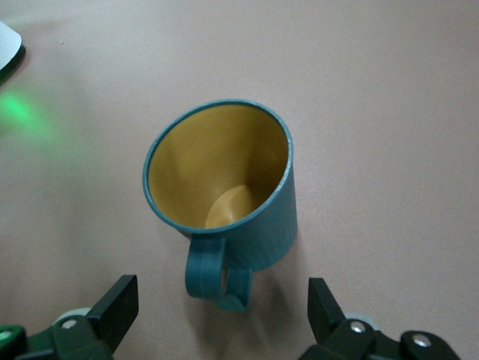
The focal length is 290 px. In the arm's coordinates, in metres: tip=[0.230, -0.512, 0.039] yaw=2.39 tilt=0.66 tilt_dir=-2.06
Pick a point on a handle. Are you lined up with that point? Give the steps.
Handle: at (203, 277)
Where the gripper would land if it went straight down: (223, 293)
Offset right in the image ≈ 0.001 m
Offset up in the image ≈ 0.000 m
Image right, in the arm's axes = (cos(yaw), sin(yaw)) = (cos(2.39), sin(2.39)) = (-0.731, 0.683)
Image up, in the arm's axes = (-sin(yaw), cos(yaw)) = (-0.683, -0.731)
Move = offset right × image right + offset up × image up = 0.001 × (-0.731, 0.683) + 0.000 × (-0.683, -0.731) = (-0.001, 0.001) m
Goal = tip + move = (0.230, -0.512) + (-0.001, 0.001) = (0.229, -0.511) m
Distance to move = √((-0.001)² + 0.001²) = 0.001 m
Lined up (within 0.02 m)? 0.001 < 0.02, so yes
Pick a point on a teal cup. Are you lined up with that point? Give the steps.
Teal cup: at (218, 181)
Where the gripper would land if it went straight down: (223, 293)
Offset right in the image ≈ -0.012 m
Offset up in the image ≈ 0.092 m
Image right, in the arm's axes = (cos(yaw), sin(yaw)) = (cos(2.39), sin(2.39)) = (-0.731, 0.683)
Image up, in the arm's axes = (-sin(yaw), cos(yaw)) = (-0.683, -0.731)
Move = offset right × image right + offset up × image up = -0.012 × (-0.731, 0.683) + 0.092 × (-0.683, -0.731) = (-0.054, -0.075) m
Goal = tip + move = (0.230, -0.512) + (-0.054, -0.075) = (0.176, -0.587) m
Distance to move = √((-0.054)² + (-0.075)²) = 0.092 m
Lined up (within 0.02 m)? 0.092 ≥ 0.02, so no
